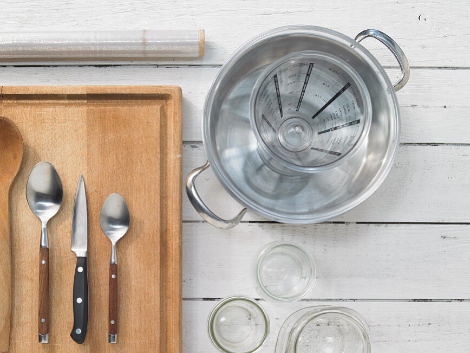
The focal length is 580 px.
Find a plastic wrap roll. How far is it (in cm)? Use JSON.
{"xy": [72, 44], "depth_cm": 65.2}
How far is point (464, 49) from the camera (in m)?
0.679
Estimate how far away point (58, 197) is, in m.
0.646
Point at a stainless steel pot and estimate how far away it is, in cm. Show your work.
Pixel: (309, 181)
Endpoints: (195, 208), (402, 52)
Apparent size = √((402 − 195)² + (208 − 52)²) = 259 px
Real size ≈ 28.3 cm
Depth = focal length × real size / apparent size = 580 × 28.3 / 259 = 63.4 cm
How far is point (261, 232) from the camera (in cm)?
67.2
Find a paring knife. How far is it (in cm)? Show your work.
Pixel: (80, 264)
Endpoints: (79, 343), (82, 175)
Apparent size = √((82 − 79)² + (343 − 175)²) = 168 px
Real size ≈ 18.5 cm
Depth = focal length × real size / apparent size = 580 × 18.5 / 168 = 63.9 cm
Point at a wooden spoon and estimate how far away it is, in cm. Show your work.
Pixel: (3, 175)
Endpoints: (1, 116), (5, 351)
Apparent size = √((5 − 1)² + (351 − 116)²) = 235 px
Real size ≈ 26.1 cm
Depth = focal length × real size / apparent size = 580 × 26.1 / 235 = 64.4 cm
